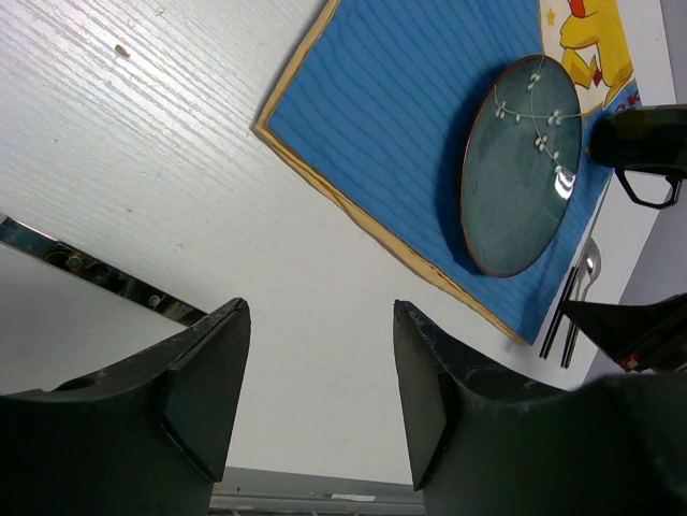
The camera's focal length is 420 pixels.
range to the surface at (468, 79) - 358 mm.
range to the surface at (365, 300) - 357 mm.
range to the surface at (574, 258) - 595 mm.
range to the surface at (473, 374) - 81 mm.
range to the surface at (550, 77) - 402 mm.
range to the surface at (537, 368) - 613 mm.
